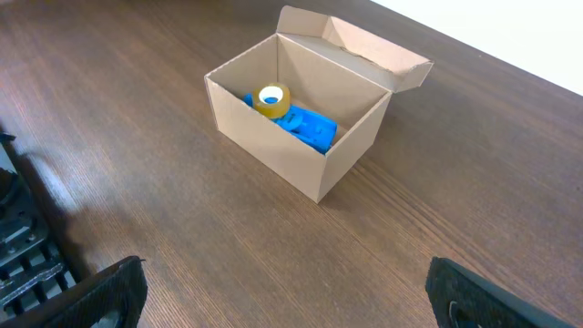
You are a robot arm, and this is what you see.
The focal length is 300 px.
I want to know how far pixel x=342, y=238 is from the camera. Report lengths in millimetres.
Close to 355 mm.

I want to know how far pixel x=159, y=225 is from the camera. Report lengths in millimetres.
Close to 362 mm.

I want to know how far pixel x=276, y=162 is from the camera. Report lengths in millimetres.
Close to 387 mm.

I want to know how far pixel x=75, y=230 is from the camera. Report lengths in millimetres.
Close to 356 mm.

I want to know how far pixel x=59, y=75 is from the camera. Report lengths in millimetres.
Close to 525 mm.

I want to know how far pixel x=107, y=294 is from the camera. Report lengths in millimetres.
Close to 75 mm.

